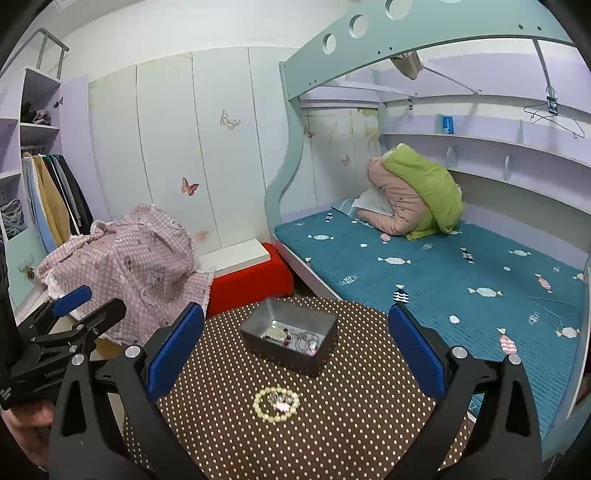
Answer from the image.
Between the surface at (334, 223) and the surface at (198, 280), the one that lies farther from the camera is the surface at (334, 223).
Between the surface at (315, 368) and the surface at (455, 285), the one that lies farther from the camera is the surface at (455, 285).
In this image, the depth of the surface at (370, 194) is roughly 1.49 m.
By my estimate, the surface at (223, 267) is 1.35 m from the camera.
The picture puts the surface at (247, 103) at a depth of 1.33 m.
